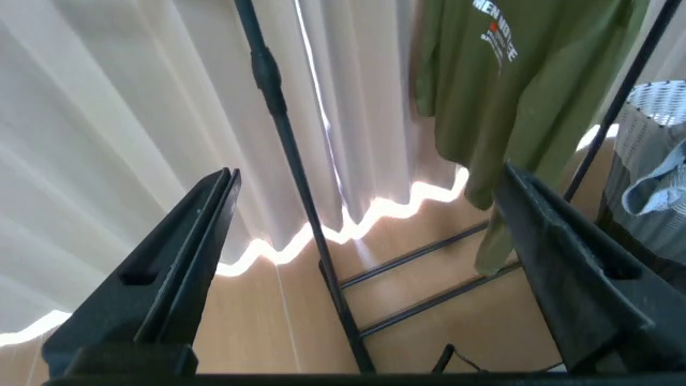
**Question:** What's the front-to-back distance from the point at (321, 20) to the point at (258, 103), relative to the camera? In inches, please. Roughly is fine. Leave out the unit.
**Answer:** 4

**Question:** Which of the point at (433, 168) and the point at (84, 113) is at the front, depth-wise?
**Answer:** point at (84, 113)

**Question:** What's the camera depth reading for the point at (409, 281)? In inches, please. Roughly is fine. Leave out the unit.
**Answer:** 41

